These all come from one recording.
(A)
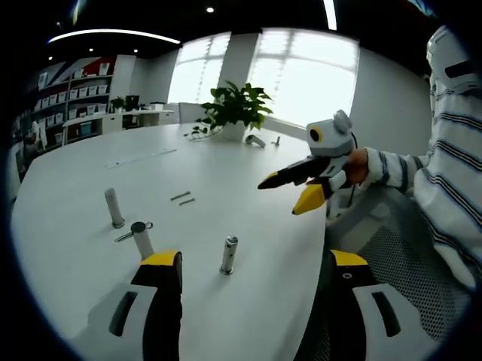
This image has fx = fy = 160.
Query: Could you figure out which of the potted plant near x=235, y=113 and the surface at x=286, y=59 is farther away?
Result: The surface at x=286, y=59
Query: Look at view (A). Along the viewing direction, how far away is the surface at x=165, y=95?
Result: About 3.45 m
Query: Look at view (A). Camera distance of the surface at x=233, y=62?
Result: About 2.32 m
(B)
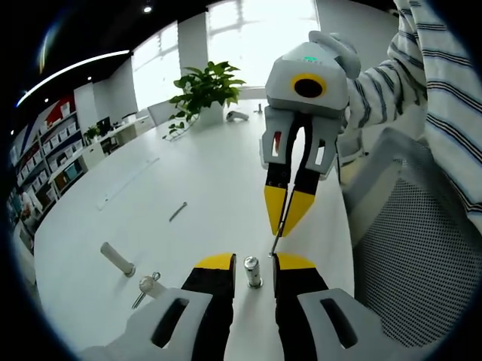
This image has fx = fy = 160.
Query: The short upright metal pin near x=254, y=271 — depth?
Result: About 0.13 m
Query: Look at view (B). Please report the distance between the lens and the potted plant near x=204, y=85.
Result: About 0.67 m
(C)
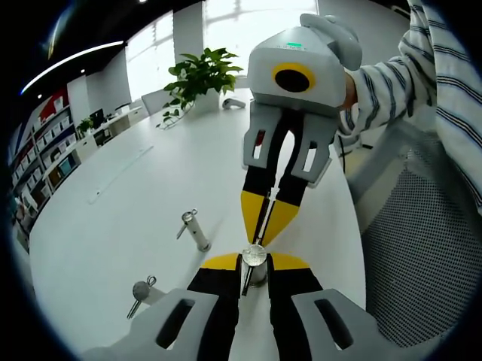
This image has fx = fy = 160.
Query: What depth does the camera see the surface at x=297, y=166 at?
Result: About 0.13 m
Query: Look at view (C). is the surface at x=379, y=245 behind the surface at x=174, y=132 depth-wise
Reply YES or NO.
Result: NO
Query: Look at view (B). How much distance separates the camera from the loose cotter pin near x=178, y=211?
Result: About 0.28 m
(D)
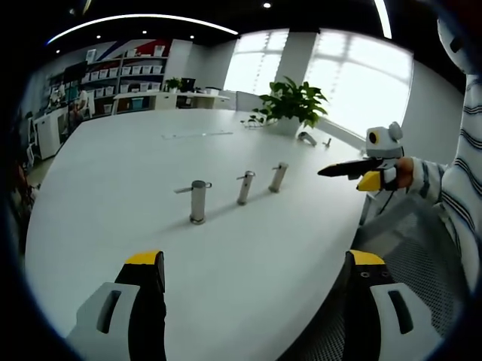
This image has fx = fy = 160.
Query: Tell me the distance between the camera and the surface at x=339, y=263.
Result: About 0.21 m
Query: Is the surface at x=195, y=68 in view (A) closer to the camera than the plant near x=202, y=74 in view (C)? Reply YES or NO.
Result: NO
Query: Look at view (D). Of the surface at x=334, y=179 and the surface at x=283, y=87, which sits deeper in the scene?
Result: The surface at x=283, y=87
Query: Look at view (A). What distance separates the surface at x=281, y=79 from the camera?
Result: About 2.18 m
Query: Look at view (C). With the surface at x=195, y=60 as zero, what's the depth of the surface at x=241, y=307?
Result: About -0.46 m
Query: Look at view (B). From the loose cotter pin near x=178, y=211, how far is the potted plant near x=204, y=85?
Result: About 0.68 m
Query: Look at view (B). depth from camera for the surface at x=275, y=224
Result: About 0.15 m
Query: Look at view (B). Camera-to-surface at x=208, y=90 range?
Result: About 0.69 m
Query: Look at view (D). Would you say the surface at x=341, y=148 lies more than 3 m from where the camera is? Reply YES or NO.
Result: NO
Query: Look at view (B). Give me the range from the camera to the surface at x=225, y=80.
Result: About 0.68 m
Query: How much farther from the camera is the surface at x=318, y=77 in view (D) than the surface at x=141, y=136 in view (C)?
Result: 1.50 m
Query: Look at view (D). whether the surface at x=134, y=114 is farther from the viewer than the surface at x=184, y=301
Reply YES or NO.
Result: YES
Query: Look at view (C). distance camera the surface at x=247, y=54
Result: About 1.80 m
